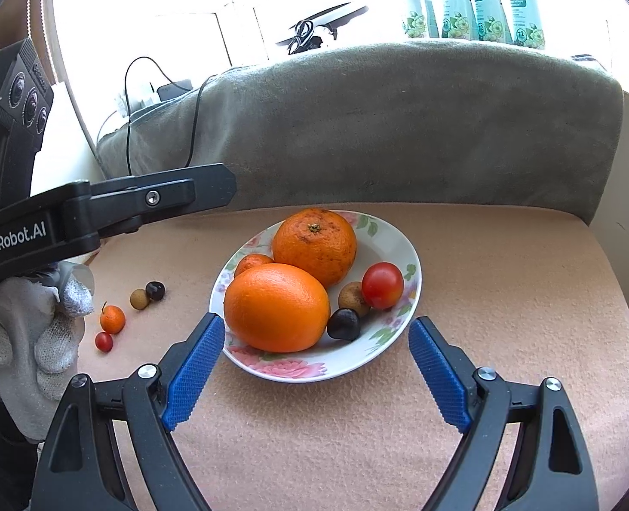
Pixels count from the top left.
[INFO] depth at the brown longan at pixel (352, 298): 19.4 cm
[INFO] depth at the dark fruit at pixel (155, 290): 27.6 cm
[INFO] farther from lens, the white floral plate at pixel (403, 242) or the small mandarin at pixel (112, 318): the small mandarin
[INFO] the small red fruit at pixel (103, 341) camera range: 23.3 cm
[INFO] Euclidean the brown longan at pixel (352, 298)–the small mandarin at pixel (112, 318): 28.7 cm
